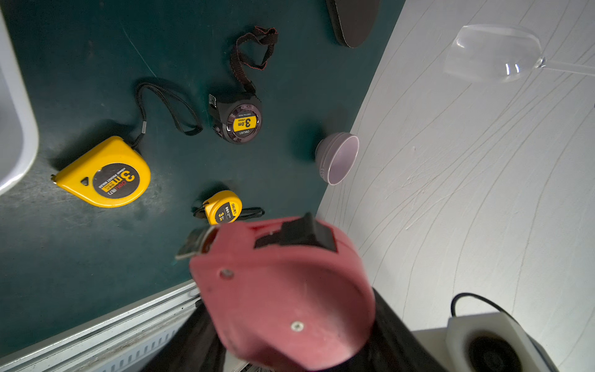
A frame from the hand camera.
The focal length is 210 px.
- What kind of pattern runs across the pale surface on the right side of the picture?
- Thin, wavy grey lines
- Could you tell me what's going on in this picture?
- A gripper holds a red tape measure above a dark green surface where yellow and dark tape measures lie near a small pinkish cup, with a pale surface and a clear glass to the right.
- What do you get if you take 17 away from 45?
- 28
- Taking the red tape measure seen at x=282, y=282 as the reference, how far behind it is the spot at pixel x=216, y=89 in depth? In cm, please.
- Approximately 19.0 cm.
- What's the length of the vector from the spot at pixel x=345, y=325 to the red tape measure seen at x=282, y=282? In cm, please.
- Approximately 2.7 cm.
